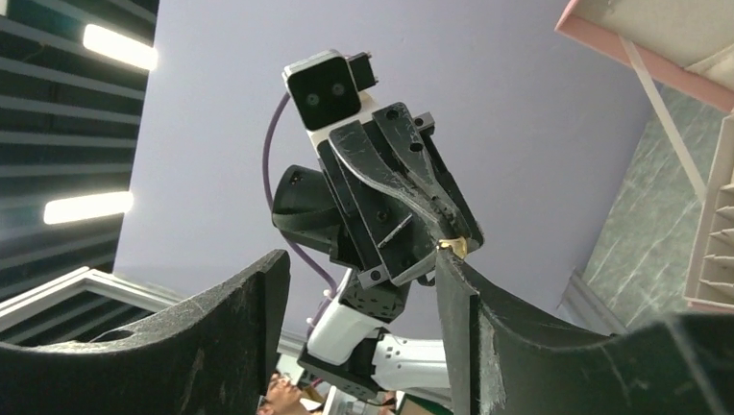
the spot at pixel (89,87) depth beyond the spot at pixel (486,304): 209.1 centimetres
point-to-point distance the spot at pixel (89,87)–the spot at pixel (12,55): 40.7 centimetres
the spot at pixel (12,55) observed depth: 177.8 centimetres
